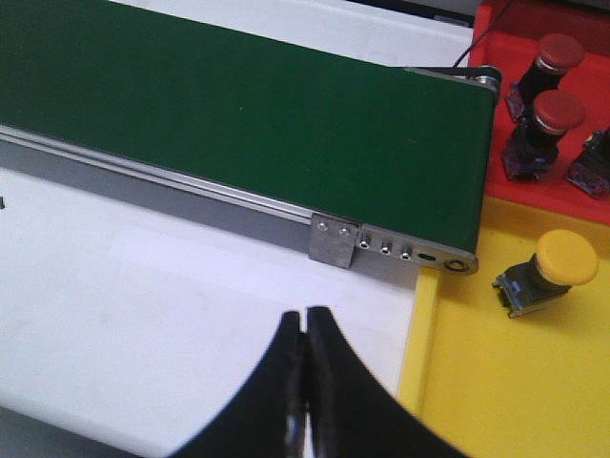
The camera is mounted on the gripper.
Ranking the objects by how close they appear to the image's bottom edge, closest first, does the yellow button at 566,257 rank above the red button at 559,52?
yes

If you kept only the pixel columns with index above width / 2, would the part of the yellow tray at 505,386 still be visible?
yes

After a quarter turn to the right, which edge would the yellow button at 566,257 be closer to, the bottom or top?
bottom

